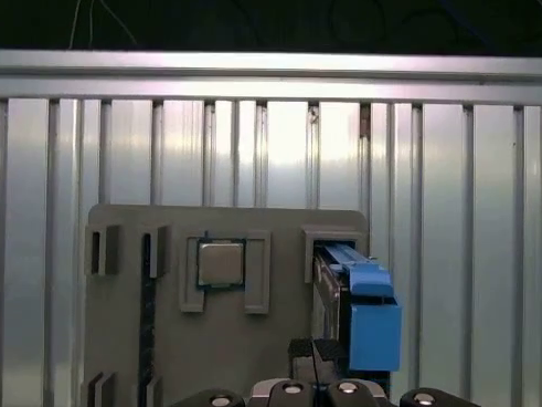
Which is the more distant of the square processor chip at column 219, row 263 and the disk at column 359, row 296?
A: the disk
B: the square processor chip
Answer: B
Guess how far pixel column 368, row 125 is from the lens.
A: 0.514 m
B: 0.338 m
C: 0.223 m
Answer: B
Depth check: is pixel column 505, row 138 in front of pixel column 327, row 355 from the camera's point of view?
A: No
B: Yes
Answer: A
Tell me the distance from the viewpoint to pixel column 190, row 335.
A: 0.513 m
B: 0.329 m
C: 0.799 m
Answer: B
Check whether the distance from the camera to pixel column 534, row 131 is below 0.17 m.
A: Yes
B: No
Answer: B
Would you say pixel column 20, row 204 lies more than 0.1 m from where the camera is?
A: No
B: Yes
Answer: B
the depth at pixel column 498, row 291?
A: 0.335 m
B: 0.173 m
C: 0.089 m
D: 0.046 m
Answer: A
